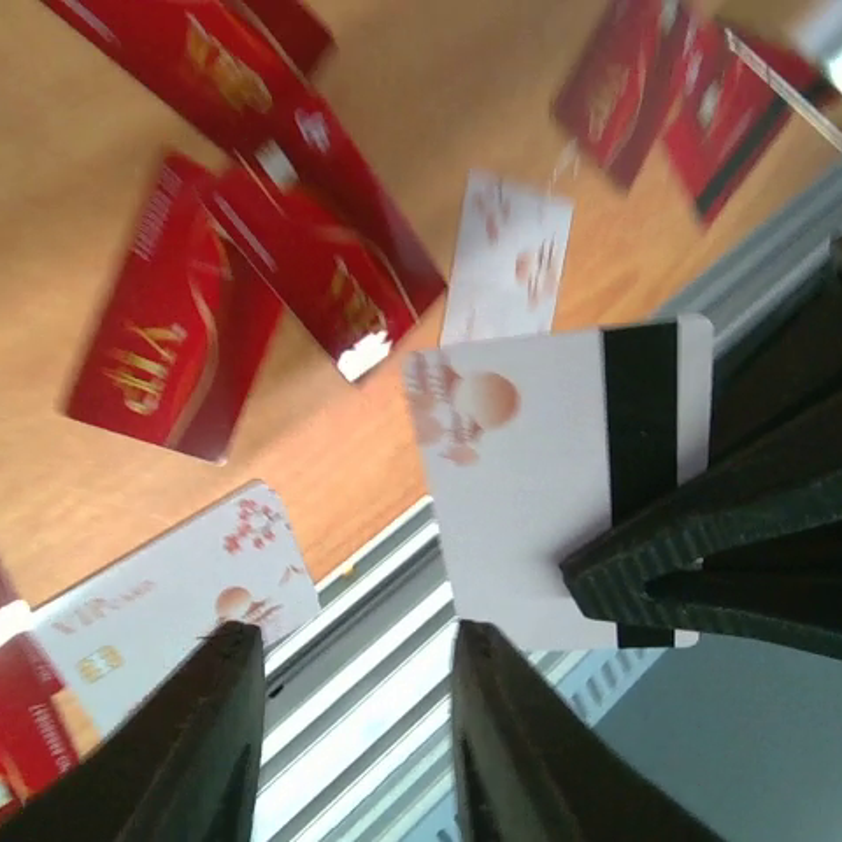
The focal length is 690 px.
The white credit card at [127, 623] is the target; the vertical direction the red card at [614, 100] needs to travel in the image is down.
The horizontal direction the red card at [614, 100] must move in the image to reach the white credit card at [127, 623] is left.
